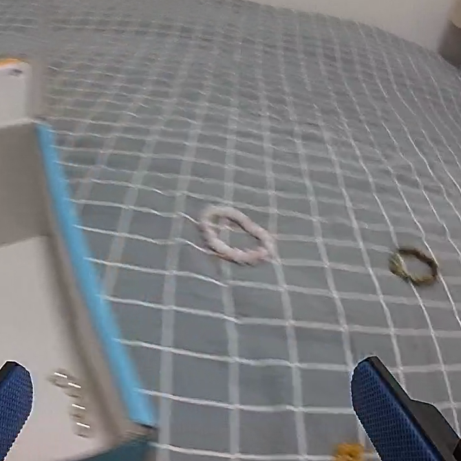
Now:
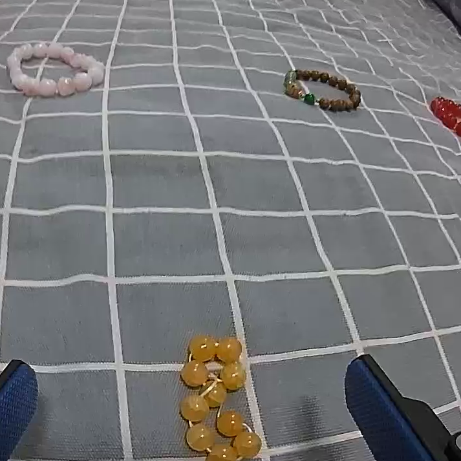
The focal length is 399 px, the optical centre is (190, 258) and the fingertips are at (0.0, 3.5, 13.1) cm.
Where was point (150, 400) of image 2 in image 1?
out of view
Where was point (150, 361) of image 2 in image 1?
[319, 454]
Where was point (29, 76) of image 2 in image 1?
[222, 241]
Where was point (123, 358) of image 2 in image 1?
[305, 453]
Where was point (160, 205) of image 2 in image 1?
[322, 362]
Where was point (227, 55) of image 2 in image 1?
[351, 229]
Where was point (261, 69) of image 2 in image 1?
[375, 246]
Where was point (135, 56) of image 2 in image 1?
[289, 226]
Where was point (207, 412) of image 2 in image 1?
out of view
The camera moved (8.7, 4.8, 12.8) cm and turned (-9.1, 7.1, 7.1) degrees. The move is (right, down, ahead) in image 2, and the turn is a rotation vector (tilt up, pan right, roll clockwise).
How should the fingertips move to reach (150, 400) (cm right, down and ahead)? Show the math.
In image 1: out of view, so can't triangulate
Estimated depth: about 13.7 cm
Right of the camera: about -1.4 cm
Down from the camera: about 5.1 cm
From the fingertips = (right, down, depth) - fingertips = (-1.4, 5.1, 13.7) - (0.0, 3.5, 13.1) = (-1.4, 1.6, 0.6) cm
Would the fingertips close on that exact spot? maybe
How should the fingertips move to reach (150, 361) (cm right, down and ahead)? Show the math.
In image 1: (319, 454)
Lens distortion: too large to triangulate
Estimated depth: about 14.6 cm
Right of the camera = (x - centre x) * depth / focal length = (150 - 190) * 14.6 / 399 = -1.5 cm
Down from the camera = (y - centre y) * depth / focal length = (361 - 258) * 14.6 / 399 = 3.8 cm
From the fingertips = (right, down, depth) - fingertips = (-1.5, 3.8, 14.6) - (0.0, 3.5, 13.1) = (-1.5, 0.3, 1.5) cm
Would the fingertips close on that exact spot? maybe
